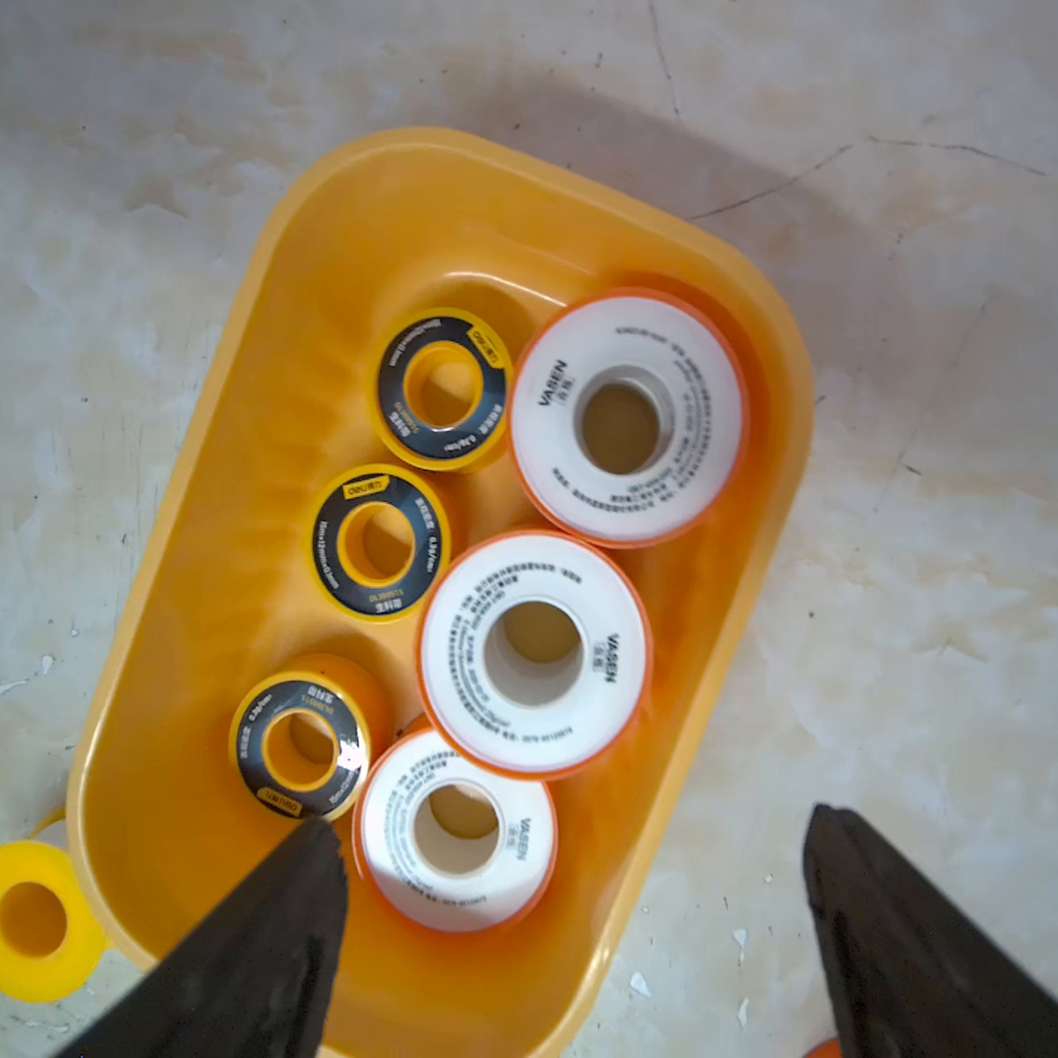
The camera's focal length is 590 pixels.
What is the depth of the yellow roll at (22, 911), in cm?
20.6
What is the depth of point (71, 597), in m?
0.242
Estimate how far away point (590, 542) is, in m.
0.183
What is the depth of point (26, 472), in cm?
24.1
